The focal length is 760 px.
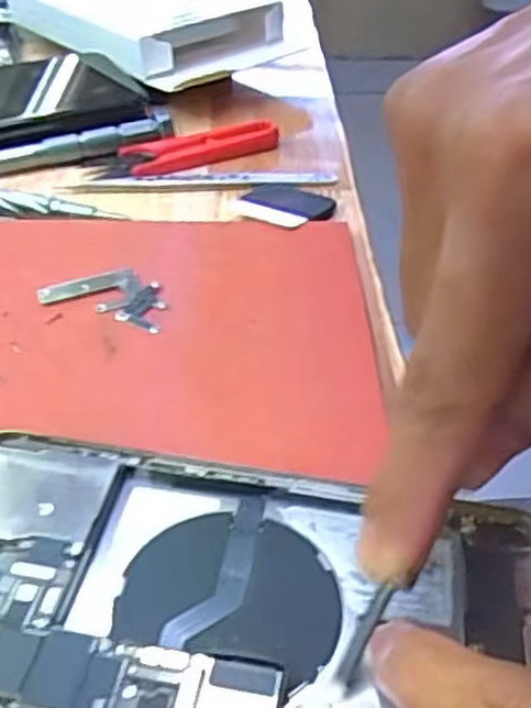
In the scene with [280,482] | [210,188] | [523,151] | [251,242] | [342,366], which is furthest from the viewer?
[210,188]

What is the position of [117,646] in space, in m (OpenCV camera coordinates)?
(-0.033, 0.066, 0.172)

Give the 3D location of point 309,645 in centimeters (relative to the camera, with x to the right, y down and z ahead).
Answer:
(1.0, 6.8, 17.8)

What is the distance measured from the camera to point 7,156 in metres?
0.367

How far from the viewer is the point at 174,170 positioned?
0.372 meters

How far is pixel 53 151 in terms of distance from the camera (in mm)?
373

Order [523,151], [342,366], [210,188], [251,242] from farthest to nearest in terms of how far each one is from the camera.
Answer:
[210,188] → [251,242] → [342,366] → [523,151]

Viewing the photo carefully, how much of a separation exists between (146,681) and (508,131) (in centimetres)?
13.4

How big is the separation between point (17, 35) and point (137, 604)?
0.437 m

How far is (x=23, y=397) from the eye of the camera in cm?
24.4

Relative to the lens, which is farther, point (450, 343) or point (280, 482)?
point (280, 482)

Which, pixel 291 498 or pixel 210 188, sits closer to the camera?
pixel 291 498

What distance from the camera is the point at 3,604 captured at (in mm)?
178

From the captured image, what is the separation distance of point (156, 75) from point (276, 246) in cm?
16.7

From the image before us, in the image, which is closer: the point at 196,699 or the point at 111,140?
the point at 196,699

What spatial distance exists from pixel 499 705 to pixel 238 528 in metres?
0.088

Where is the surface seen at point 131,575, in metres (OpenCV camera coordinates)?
(-0.033, 0.055, 0.191)

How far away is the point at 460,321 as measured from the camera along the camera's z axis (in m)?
0.140

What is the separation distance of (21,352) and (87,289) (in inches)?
1.52

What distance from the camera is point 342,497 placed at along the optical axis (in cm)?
20.7

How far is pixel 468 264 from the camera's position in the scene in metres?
0.136

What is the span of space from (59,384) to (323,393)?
0.086 meters

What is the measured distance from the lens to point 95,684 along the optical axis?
16.4 cm
